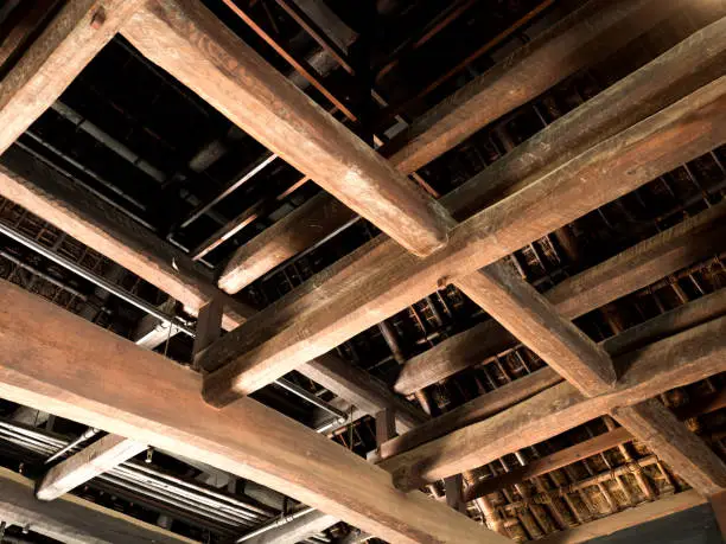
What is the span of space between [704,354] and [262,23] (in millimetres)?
2104

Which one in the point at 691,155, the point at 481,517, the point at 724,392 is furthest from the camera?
the point at 481,517

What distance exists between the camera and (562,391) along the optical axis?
310 centimetres

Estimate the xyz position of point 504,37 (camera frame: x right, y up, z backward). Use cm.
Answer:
(53, 88, -272)

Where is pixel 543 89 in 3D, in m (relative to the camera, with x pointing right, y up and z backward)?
(0.66, 0.67, -2.65)

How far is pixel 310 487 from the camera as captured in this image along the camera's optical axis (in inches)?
118

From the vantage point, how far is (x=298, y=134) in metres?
1.98

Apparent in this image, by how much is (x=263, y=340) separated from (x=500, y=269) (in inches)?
36.5

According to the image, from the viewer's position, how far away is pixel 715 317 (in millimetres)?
2887

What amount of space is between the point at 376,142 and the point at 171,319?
129 centimetres

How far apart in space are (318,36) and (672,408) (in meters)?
2.57

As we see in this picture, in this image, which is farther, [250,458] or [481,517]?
[481,517]

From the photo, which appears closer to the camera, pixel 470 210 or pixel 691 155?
pixel 691 155

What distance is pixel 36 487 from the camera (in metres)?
3.79

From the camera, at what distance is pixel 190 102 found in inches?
138

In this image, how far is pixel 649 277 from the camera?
301cm

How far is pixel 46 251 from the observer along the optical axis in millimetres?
3012

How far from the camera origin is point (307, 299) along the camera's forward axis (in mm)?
2688

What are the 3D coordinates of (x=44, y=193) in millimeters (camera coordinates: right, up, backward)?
(-1174, 289, -2686)

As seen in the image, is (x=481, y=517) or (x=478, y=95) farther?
(x=481, y=517)

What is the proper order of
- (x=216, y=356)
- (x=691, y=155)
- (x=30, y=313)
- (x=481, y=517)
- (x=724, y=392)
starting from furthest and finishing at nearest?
(x=481, y=517), (x=724, y=392), (x=216, y=356), (x=30, y=313), (x=691, y=155)

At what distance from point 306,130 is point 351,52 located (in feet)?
4.03

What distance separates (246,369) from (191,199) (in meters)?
1.35
